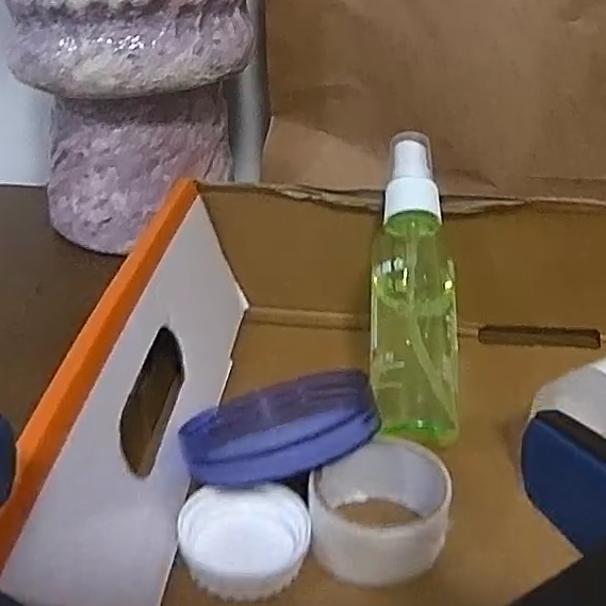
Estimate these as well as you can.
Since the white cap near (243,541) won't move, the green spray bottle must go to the left in the image to meet it.
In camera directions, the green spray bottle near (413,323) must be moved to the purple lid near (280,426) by 1.9 inches left, 1.1 inches down and 1.5 inches back.
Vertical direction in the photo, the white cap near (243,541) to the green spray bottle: up.
